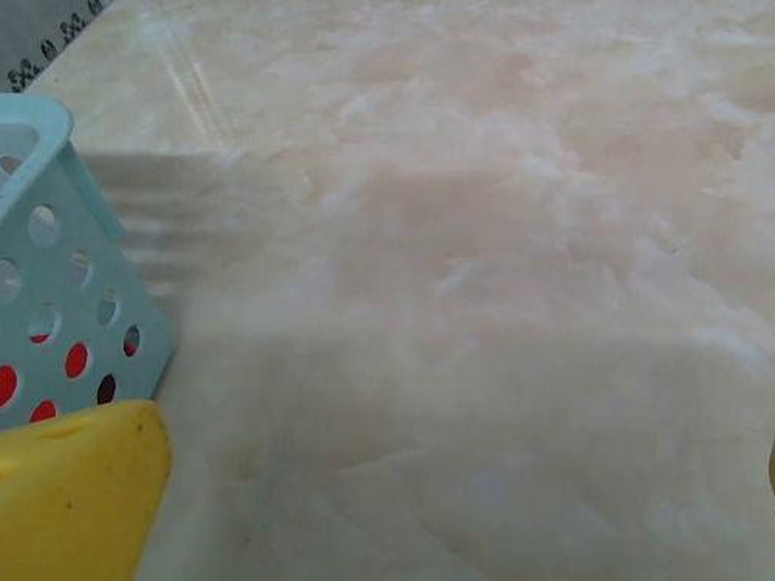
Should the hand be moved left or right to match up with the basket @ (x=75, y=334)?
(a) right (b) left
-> (b) left
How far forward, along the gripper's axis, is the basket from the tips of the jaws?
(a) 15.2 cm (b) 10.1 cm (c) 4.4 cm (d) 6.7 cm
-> (c) 4.4 cm
